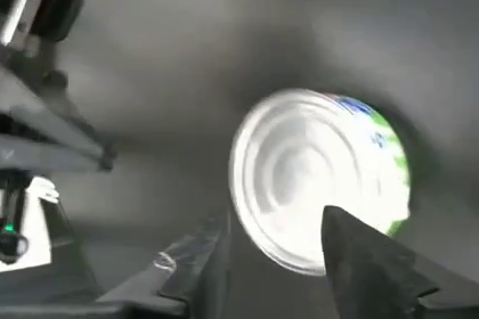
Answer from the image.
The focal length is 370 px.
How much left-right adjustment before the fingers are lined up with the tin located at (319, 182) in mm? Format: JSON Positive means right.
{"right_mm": 22}

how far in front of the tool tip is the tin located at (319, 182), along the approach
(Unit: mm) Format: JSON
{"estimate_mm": 61}

